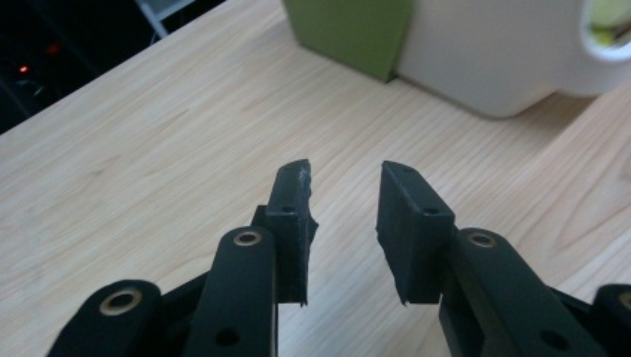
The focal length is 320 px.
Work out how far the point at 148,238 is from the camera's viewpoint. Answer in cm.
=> 21.3 cm.
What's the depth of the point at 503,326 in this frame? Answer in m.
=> Maybe 0.050 m.
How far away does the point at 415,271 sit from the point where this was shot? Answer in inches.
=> It's 3.1 in away.
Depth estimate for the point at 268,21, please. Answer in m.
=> The point at 268,21 sits about 0.363 m away.
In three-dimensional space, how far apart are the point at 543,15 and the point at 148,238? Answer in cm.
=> 24.2 cm or so.
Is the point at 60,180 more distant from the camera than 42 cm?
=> No
